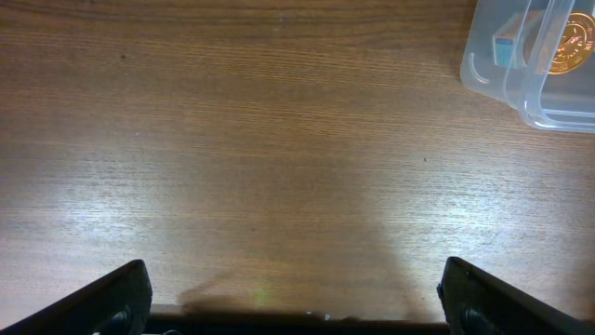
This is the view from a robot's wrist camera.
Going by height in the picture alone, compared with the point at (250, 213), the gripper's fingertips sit lower.
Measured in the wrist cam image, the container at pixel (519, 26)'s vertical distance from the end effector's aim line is 7.0 cm up.
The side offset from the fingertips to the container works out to 13.6 cm right.
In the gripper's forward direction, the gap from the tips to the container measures 13.2 cm.
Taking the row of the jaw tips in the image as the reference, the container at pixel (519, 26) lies above it.
